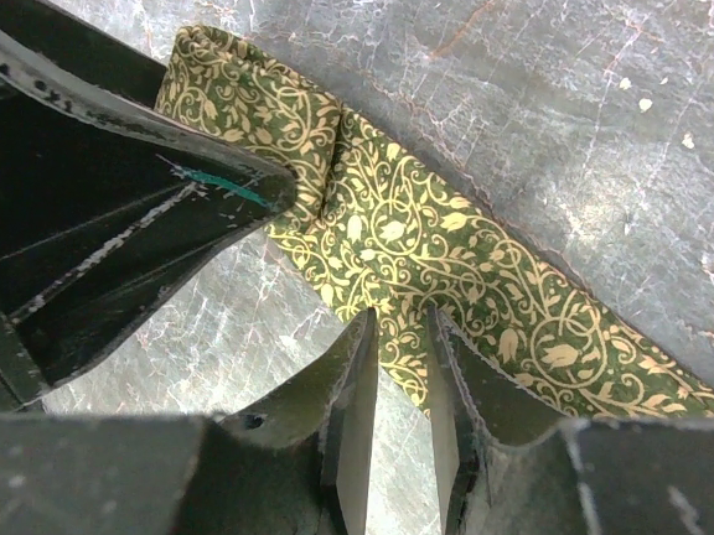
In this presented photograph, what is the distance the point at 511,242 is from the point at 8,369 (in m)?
0.111

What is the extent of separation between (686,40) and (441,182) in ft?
0.220

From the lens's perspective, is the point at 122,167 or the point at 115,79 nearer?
the point at 122,167

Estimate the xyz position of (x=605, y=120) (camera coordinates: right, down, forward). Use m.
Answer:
(0.062, -0.036, 0.127)

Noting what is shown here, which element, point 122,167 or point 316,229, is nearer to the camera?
point 122,167

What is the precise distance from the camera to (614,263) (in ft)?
0.411

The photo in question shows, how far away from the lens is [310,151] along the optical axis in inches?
5.95

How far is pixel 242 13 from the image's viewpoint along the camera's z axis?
0.206 meters

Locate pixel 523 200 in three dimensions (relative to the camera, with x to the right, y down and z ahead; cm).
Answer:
(4.5, -1.8, 13.9)

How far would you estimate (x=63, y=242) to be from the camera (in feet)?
0.370

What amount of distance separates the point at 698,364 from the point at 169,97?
0.162 meters

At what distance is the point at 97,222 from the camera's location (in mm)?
116

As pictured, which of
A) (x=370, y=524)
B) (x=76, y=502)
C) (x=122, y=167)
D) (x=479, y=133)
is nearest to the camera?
(x=76, y=502)

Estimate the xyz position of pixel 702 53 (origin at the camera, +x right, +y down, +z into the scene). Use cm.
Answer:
(7.9, -4.9, 11.4)

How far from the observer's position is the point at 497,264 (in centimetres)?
13.5

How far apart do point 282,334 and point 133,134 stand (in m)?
0.101

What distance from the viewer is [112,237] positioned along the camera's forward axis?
117 millimetres

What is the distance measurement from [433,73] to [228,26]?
9.6cm

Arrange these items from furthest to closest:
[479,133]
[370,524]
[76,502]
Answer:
[370,524]
[479,133]
[76,502]

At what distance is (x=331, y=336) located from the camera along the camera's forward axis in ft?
0.586

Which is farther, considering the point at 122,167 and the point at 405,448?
the point at 405,448

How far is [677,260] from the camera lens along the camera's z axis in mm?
117
